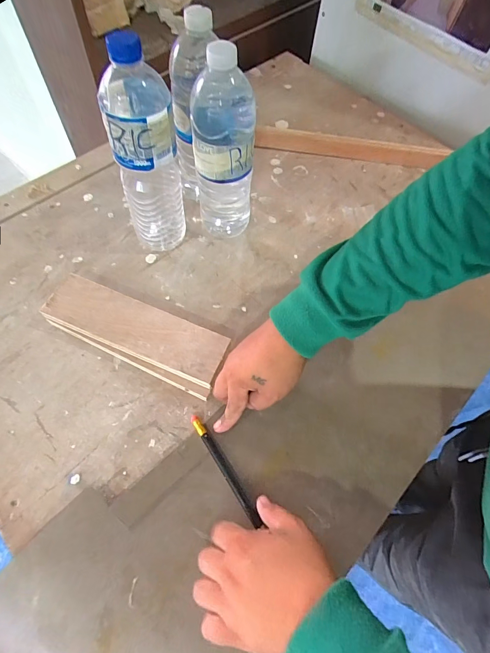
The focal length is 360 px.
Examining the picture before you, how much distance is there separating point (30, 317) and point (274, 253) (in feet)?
1.192

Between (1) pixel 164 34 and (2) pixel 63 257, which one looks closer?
(2) pixel 63 257

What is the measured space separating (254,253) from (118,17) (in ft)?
2.072

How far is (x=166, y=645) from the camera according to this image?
32.8cm

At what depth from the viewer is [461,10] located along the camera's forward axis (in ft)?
1.920

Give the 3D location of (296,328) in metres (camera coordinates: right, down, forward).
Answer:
(0.051, 0.002, 0.354)

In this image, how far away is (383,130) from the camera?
0.717 m

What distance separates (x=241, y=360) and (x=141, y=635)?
26.9 cm

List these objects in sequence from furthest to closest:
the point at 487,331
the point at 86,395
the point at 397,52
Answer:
the point at 397,52
the point at 487,331
the point at 86,395

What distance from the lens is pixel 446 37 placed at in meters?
0.627

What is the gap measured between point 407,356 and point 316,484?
21.4 cm

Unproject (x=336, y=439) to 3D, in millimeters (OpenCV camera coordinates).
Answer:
(111, 137, 434)

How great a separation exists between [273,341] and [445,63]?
65.8cm

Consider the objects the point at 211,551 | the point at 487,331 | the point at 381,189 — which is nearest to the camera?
the point at 211,551

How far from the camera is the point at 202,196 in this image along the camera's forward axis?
52.2cm

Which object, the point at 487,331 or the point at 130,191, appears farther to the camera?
the point at 487,331

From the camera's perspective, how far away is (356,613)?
254 millimetres

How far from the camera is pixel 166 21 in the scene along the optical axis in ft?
2.561

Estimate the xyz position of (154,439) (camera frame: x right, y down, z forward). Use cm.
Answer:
(-10.7, 13.4, 42.5)

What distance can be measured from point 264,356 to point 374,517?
220 mm

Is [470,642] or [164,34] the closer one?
[470,642]

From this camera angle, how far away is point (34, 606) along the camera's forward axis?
343 millimetres

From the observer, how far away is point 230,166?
17.73 inches
